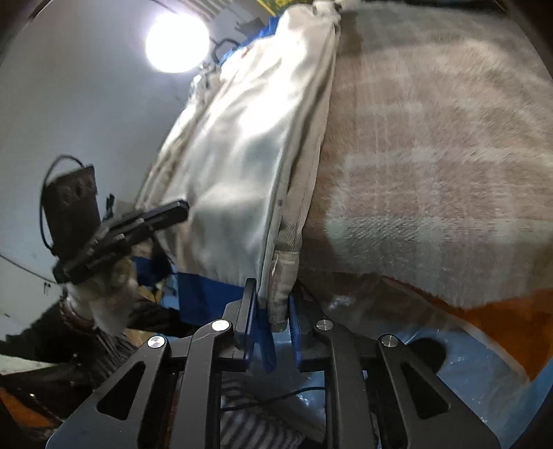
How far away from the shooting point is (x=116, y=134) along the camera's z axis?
1.800 m

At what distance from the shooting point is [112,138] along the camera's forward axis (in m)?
1.784

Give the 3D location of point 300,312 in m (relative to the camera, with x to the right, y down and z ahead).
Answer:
(0.012, 0.036, 0.090)

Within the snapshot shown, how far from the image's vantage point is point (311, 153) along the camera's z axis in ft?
0.368

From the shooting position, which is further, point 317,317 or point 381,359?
point 317,317

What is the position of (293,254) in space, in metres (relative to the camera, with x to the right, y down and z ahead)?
(0.009, 0.012, 0.102)

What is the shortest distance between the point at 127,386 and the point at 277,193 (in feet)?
0.342

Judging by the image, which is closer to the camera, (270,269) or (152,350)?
(152,350)

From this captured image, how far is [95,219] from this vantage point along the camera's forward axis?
0.178m

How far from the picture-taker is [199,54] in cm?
65.9

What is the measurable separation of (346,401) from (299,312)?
5.0 centimetres

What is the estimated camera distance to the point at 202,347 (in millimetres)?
64

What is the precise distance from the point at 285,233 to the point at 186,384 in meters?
0.077

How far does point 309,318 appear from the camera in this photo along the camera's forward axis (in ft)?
0.279

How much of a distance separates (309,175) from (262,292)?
0.064 m

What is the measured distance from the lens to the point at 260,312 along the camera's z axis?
0.342ft

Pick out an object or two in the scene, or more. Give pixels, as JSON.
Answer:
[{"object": "plaid table cover", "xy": [432, 155]}]

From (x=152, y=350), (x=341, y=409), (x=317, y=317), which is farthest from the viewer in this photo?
(x=317, y=317)
